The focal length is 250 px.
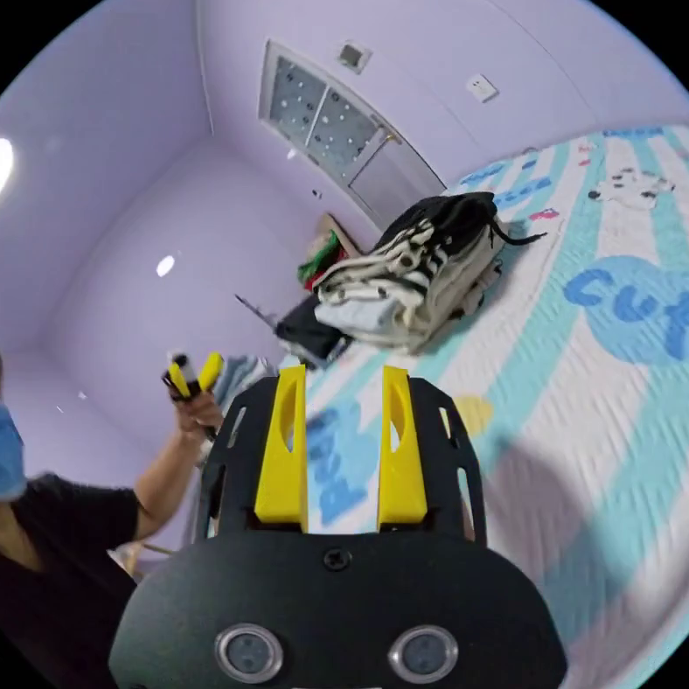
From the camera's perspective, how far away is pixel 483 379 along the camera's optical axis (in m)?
0.252

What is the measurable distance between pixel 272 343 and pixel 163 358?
1184 mm

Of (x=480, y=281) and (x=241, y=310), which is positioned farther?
(x=241, y=310)

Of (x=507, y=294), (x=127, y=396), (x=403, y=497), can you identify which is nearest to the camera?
(x=403, y=497)

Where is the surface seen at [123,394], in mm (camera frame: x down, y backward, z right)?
(485, -1997, -2397)

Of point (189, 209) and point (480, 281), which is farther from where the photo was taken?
point (189, 209)

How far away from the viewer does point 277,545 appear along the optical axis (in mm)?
42

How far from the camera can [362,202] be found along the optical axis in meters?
1.749

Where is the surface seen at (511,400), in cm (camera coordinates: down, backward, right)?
(5.1, -20.8, 16.5)

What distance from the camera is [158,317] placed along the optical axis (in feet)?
6.837

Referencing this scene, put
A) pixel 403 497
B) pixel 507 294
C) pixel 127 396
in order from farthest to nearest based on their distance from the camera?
pixel 127 396
pixel 507 294
pixel 403 497

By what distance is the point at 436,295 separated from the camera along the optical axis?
332mm

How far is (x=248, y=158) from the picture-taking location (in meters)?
2.104

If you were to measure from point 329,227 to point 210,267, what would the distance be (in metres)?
1.236

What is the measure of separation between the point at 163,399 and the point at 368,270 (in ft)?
9.025

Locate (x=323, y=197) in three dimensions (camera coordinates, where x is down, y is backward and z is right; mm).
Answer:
(-1311, -1998, -181)

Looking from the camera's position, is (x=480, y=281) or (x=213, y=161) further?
(x=213, y=161)

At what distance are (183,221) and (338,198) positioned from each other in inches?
62.39

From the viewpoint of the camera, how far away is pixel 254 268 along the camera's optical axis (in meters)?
2.364

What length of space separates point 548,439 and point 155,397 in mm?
2990

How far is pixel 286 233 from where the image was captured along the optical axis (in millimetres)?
2416

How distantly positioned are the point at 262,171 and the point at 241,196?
349 mm

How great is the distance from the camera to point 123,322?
194.3 centimetres
